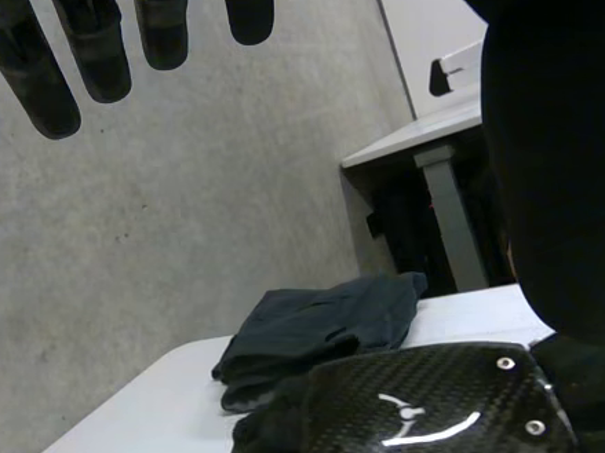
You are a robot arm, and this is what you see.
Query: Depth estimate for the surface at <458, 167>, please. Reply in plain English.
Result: Around 169.4 cm.
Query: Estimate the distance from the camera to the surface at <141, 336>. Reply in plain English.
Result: The camera is 86.2 cm from the surface at <141, 336>.
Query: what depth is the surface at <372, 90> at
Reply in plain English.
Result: Roughly 225.6 cm.
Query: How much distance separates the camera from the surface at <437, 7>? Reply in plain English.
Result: Looks like 233.7 cm.
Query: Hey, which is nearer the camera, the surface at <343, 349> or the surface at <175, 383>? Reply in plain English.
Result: The surface at <343, 349> is closer.
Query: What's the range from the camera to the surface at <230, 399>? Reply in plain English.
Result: It's 57.1 cm away.
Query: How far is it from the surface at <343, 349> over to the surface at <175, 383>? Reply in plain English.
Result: Looks like 32.4 cm.
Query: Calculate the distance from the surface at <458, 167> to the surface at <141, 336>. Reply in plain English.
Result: Looks like 116.8 cm.
